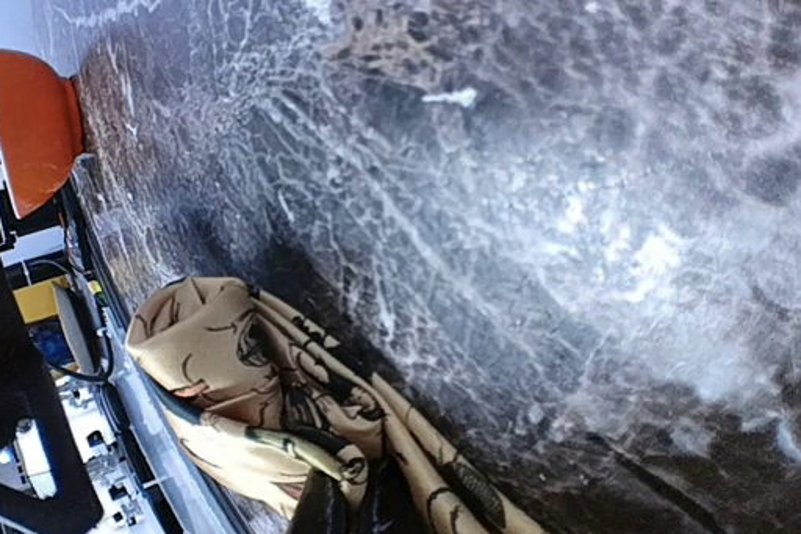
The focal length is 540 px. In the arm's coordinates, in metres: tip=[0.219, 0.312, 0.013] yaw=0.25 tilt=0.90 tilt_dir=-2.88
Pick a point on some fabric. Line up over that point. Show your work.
Fabric: pixel (279, 404)
Spot straight below the gripper: (387, 463)
Offset right in the picture ≈ -0.013 m
Offset up in the picture ≈ 0.017 m
Picture right, in the arm's axes = (cos(yaw), sin(yaw)) = (cos(0.25), sin(0.25)) = (0.969, 0.247)
Picture up, in the arm's axes = (-sin(yaw), cos(yaw)) = (-0.247, 0.969)
Move = offset right * picture right + offset up * picture up = -0.013 * (0.969, 0.247) + 0.017 * (-0.247, 0.969) = (-0.017, 0.013) m
New position = tip + move = (0.219, 0.312) + (-0.017, 0.013) = (0.202, 0.325) m
Distance to move = sqrt((-0.017)^2 + 0.013^2) = 0.021 m
Lined up before the move (within 0.02 m)? 0.021 >= 0.02, so no
